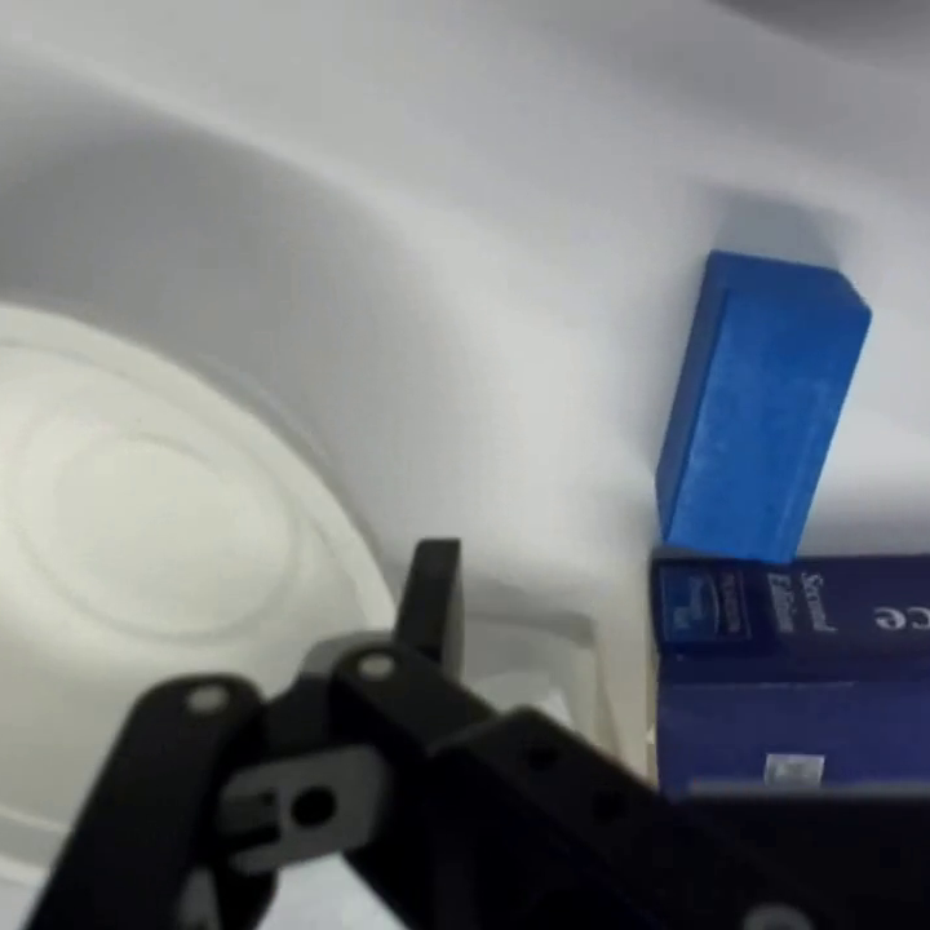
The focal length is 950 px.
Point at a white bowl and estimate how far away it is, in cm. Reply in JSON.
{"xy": [20, 531], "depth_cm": 24.7}
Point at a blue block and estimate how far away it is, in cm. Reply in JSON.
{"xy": [783, 318], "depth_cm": 18.9}
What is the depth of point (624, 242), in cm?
21.8
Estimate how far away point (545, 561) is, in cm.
25.3
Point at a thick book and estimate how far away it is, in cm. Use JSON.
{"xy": [818, 682], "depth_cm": 19.9}
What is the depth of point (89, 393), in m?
0.227
